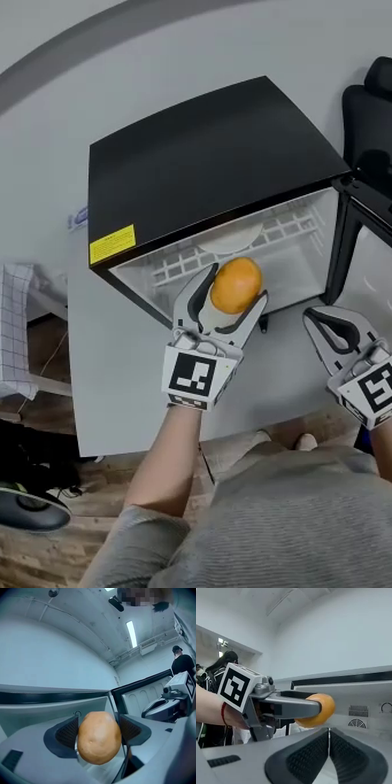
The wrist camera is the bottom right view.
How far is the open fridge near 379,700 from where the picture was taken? roughly 11.8 inches
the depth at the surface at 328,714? roughly 6.9 inches
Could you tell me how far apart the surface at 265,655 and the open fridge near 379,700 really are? roughly 108.1 inches
